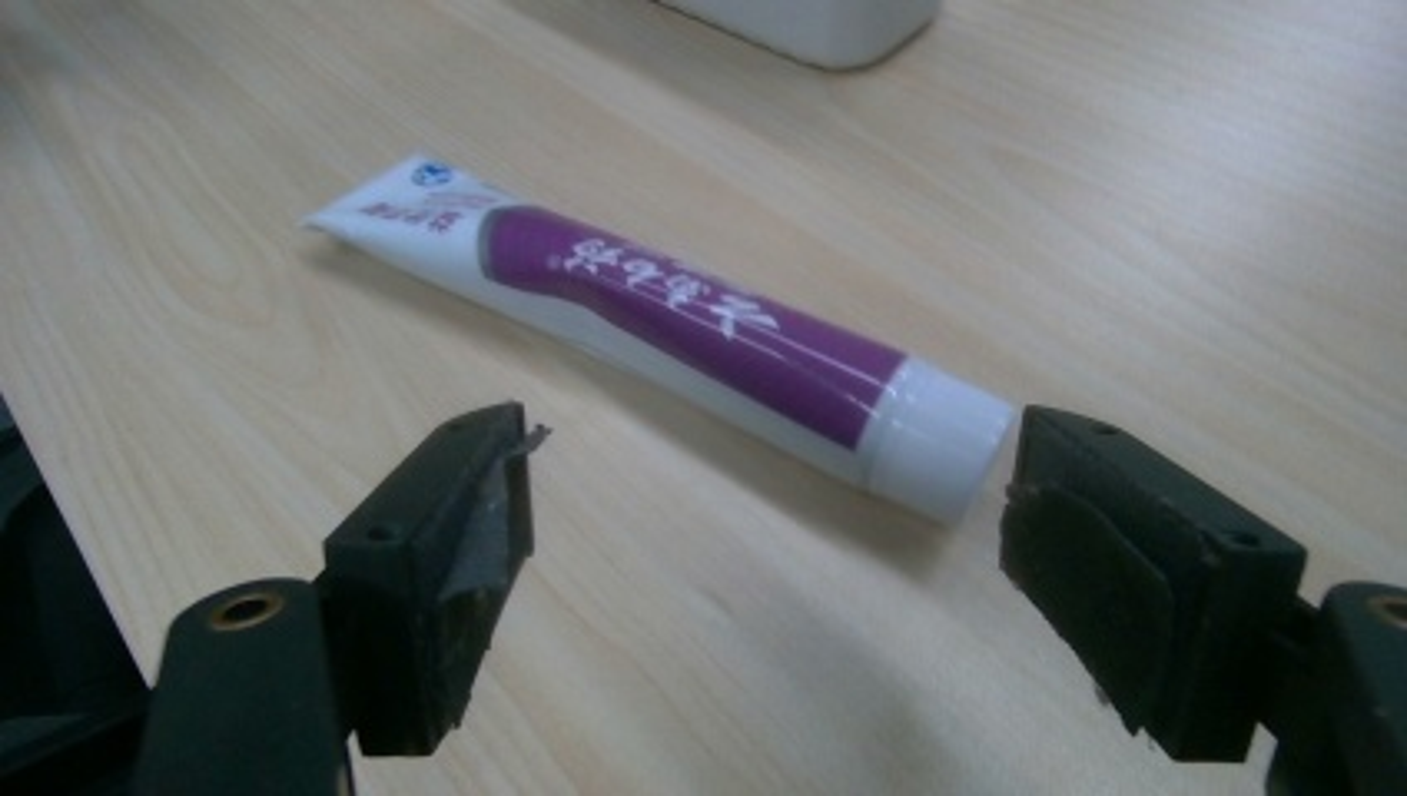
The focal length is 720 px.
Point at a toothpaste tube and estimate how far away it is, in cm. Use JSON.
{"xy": [847, 402], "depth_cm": 13.9}
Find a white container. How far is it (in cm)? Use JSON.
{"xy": [837, 34], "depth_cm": 23.7}
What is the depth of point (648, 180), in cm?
22.7
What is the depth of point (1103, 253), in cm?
20.1
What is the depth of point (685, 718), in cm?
14.0
